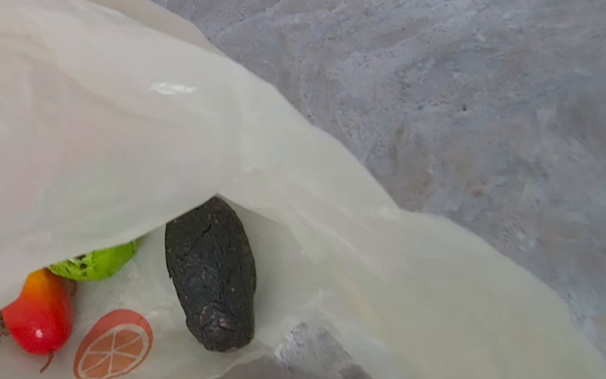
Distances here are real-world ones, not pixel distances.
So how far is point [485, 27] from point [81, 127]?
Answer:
Between point [485, 27] and point [81, 127], the distance is 269 millimeters.
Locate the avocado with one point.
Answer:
[213, 273]
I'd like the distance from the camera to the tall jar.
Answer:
I'd need a view that shows the tall jar, and this one doesn't.
